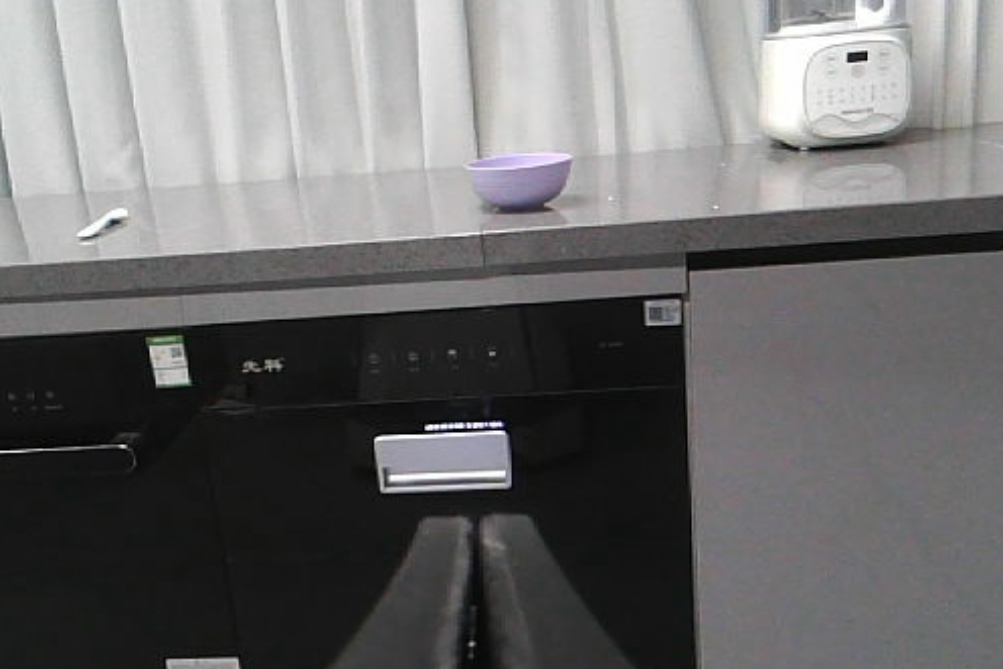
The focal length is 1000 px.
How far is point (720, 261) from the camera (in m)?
1.114
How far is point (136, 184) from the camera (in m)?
1.759
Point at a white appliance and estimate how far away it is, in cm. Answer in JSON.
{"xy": [836, 37], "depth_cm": 143.4}
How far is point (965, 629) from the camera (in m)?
1.219
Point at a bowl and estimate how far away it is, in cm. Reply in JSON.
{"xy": [516, 180], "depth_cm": 118.6}
